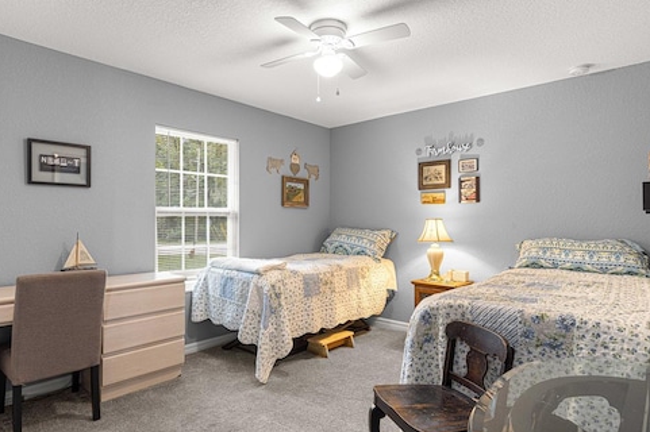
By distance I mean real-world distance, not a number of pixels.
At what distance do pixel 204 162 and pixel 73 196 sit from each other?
129 centimetres

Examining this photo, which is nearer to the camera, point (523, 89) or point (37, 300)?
point (37, 300)

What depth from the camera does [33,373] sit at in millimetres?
2238

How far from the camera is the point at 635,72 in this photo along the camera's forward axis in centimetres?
339

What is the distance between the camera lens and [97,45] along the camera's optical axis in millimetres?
2855

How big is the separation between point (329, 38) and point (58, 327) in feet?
7.65

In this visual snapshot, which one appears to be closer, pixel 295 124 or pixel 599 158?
pixel 599 158

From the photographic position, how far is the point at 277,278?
3265 millimetres

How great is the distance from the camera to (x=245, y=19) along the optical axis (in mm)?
2522

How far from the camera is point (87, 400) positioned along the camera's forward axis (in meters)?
2.76

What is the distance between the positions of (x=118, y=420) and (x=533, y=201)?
146 inches

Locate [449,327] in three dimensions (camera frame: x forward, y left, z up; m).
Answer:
(2.04, -0.59, -0.54)

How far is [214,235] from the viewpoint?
163 inches

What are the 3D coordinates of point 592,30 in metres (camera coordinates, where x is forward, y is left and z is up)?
(2.74, -1.70, 1.18)

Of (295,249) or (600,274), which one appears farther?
(295,249)

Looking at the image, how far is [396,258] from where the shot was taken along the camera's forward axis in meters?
4.81

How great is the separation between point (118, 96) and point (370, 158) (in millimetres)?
2832

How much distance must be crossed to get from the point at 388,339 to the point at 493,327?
2.36 meters

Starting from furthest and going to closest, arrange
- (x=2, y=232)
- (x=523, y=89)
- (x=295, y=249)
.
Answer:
(x=295, y=249), (x=523, y=89), (x=2, y=232)

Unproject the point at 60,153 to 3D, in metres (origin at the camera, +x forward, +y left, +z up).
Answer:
(2.95, 1.93, 0.46)

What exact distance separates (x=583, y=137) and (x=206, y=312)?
3.60m

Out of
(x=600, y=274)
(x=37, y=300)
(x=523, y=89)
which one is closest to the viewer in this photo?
(x=37, y=300)

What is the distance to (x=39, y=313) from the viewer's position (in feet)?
7.27
